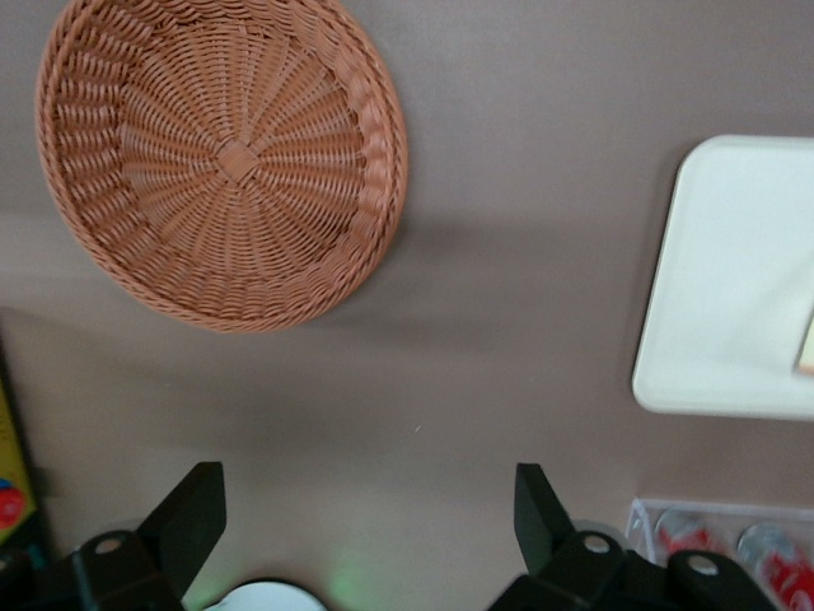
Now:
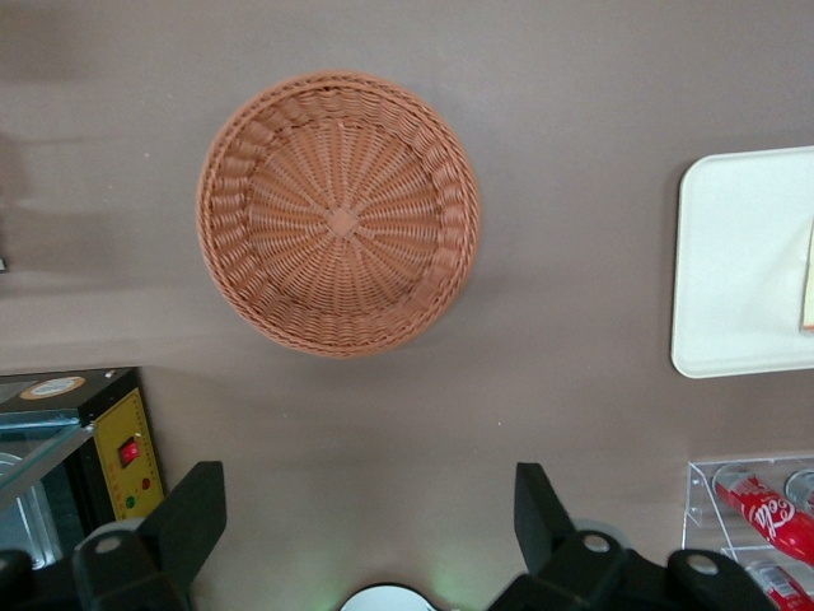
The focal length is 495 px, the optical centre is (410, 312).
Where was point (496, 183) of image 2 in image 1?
[442, 137]
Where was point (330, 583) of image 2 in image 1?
[214, 570]
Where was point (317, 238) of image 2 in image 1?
[204, 178]
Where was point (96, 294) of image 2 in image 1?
out of view
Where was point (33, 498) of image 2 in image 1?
out of view
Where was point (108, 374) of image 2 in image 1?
out of view
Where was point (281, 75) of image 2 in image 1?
out of view
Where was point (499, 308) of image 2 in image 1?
[430, 295]
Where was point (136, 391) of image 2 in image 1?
out of view
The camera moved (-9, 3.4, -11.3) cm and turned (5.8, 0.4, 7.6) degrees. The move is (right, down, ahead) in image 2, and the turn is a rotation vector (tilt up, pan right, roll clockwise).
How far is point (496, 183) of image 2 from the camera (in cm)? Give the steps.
Match in image 1: (442, 137)
Lens distortion: small
With the camera's turn undone = (442, 137) rotated by (-5.8, -0.4, -7.6) degrees = (418, 189)
Shift in x = 418 − 496 = -78 px
Pixels from centre = 418 − 410 = 8 px
Depth = (focal length × move right − pixels from centre × move ahead) ÷ shift = (495 × (-9) − 8 × (-11.3)) ÷ (-78) = (-4455 − (-90.4)) ÷ (-78) = -4364.6 ÷ (-78) = 56.0 cm
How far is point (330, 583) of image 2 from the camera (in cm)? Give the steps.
Match in image 1: (214, 570)
Lens distortion: small
With the camera's turn undone = (214, 570) rotated by (-5.8, -0.4, -7.6) degrees = (239, 664)
Shift in x = 239 − 330 = -91 px
Pixels from centre = 239 − 410 = -171 px
Depth = (focal length × move right − pixels from centre × move ahead) ÷ shift = (495 × (-9) − (-171) × (-11.3)) ÷ (-91) = (-4455 − 1932.3) ÷ (-91) = -6387.3 ÷ (-91) = 70.2 cm
